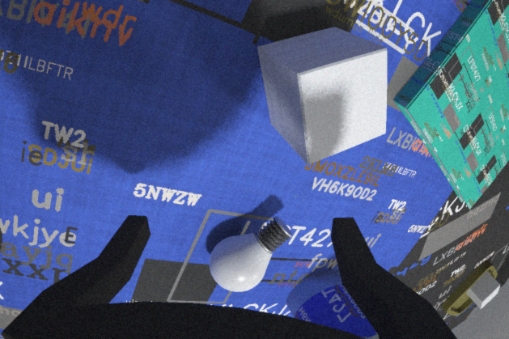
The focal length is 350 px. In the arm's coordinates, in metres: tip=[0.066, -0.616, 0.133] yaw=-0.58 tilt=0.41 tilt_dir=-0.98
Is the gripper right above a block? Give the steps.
Block: pixel (325, 91)
Going straight down, the gripper lands at: (208, 166)
Offset right in the picture ≈ 0.034 m
Offset up in the picture ≈ 0.044 m
Picture right, in the arm's axes = (cos(yaw), sin(yaw)) = (cos(-0.58), sin(-0.58)) = (0.836, -0.548)
Picture up, in the arm's axes = (-sin(yaw), cos(yaw)) = (0.548, 0.836)
Move = offset right · picture right + offset up · picture up = 0.034 · (0.836, -0.548) + 0.044 · (0.548, 0.836) = (0.053, 0.018) m
Goal = tip + move = (0.066, -0.616) + (0.053, 0.018) = (0.119, -0.598) m
Length of the move = √(0.053² + 0.018²) = 0.056 m
Lined up (within 0.02 m)? 0.056 ≥ 0.02, so no
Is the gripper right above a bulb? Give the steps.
Bulb: pixel (247, 256)
Going straight down, the gripper lands at: (208, 166)
Offset right in the picture ≈ 0.009 m
Offset up in the picture ≈ -0.041 m
Picture right, in the arm's axes = (cos(yaw), sin(yaw)) = (cos(-0.58), sin(-0.58)) = (0.836, -0.548)
Picture up, in the arm's axes = (-sin(yaw), cos(yaw)) = (0.548, 0.836)
Move = offset right · picture right + offset up · picture up = 0.009 · (0.836, -0.548) + (-0.041) · (0.548, 0.836) = (-0.015, -0.039) m
Goal = tip + move = (0.066, -0.616) + (-0.015, -0.039) = (0.051, -0.655) m
Length of the move = √((-0.015)² + (-0.039)²) = 0.042 m
Lined up (within 0.02 m)? 0.042 ≥ 0.02, so no
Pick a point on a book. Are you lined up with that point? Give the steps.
Book: pixel (498, 67)
Going straight down, the gripper lands at: (208, 166)
Offset right in the picture ≈ 0.186 m
Offset up in the picture ≈ 0.032 m
Picture right, in the arm's axes = (cos(yaw), sin(yaw)) = (cos(-0.58), sin(-0.58)) = (0.836, -0.548)
Picture up, in the arm's axes = (-sin(yaw), cos(yaw)) = (0.548, 0.836)
Move = offset right · picture right + offset up · picture up = 0.186 · (0.836, -0.548) + 0.032 · (0.548, 0.836) = (0.173, -0.075) m
Goal = tip + move = (0.066, -0.616) + (0.173, -0.075) = (0.239, -0.691) m
Length of the move = √(0.173² + (-0.075)²) = 0.189 m
Lined up (within 0.02 m)? 0.189 ≥ 0.02, so no
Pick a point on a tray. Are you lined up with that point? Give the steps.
Tray: pixel (464, 288)
Going straight down, the gripper lands at: (208, 166)
Offset right in the picture ≈ 0.322 m
Offset up in the picture ≈ -0.292 m
Picture right, in the arm's axes = (cos(yaw), sin(yaw)) = (cos(-0.58), sin(-0.58)) = (0.836, -0.548)
Picture up, in the arm's axes = (-sin(yaw), cos(yaw)) = (0.548, 0.836)
Move = offset right · picture right + offset up · picture up = 0.322 · (0.836, -0.548) + (-0.292) · (0.548, 0.836) = (0.109, -0.421) m
Goal = tip + move = (0.066, -0.616) + (0.109, -0.421) = (0.175, -1.037) m
Length of the move = √(0.109² + (-0.421)²) = 0.435 m
Lined up (within 0.02 m)? 0.435 ≥ 0.02, so no
